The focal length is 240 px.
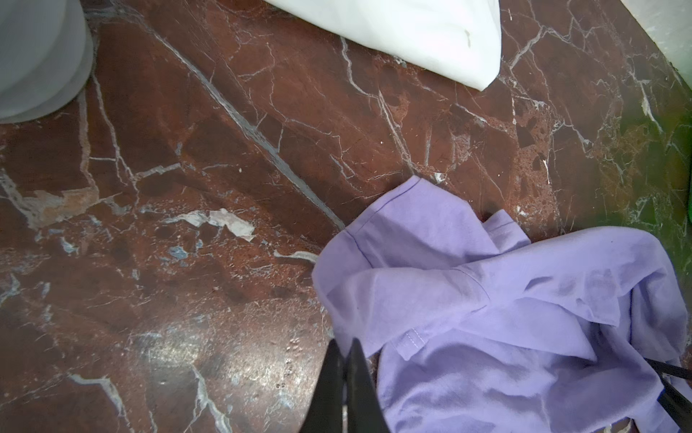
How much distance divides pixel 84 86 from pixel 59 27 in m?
0.046

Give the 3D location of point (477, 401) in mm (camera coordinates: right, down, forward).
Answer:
(108, 142, 199)

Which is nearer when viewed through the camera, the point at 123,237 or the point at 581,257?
the point at 123,237

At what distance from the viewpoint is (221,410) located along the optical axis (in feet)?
0.544

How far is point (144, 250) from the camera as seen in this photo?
15.4cm

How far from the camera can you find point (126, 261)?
15.1 centimetres

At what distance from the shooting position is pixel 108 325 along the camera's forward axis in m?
0.148

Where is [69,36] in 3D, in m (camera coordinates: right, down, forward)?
(-0.136, -0.082, 0.120)

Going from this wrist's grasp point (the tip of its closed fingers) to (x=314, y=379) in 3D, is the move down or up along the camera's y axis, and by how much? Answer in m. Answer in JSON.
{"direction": "down", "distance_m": 0.067}

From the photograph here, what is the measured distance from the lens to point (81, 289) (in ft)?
0.472

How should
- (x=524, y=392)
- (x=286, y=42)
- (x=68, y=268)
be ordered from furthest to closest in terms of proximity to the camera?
(x=524, y=392), (x=286, y=42), (x=68, y=268)

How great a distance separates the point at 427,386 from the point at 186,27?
11.96 inches

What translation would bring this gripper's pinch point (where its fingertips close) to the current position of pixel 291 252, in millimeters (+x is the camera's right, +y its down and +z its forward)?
(-40, -24, 90)

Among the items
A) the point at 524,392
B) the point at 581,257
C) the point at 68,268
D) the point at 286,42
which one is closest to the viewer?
the point at 68,268

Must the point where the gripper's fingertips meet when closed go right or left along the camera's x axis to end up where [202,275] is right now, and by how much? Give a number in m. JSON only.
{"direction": "left", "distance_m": 0.096}

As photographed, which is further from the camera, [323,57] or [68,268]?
[323,57]

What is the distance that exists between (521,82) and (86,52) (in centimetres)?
37.5

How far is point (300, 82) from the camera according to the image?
190mm

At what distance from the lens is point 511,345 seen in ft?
0.776

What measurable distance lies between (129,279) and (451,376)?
0.802 ft

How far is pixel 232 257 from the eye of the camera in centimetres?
17.1

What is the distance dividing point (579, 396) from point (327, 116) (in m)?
0.344

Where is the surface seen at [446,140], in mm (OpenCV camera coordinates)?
(99, -67, 235)

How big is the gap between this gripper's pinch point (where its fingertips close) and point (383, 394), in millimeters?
131

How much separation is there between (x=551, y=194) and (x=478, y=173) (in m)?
0.112

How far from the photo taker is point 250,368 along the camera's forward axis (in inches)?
6.79

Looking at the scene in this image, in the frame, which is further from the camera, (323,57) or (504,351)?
(504,351)
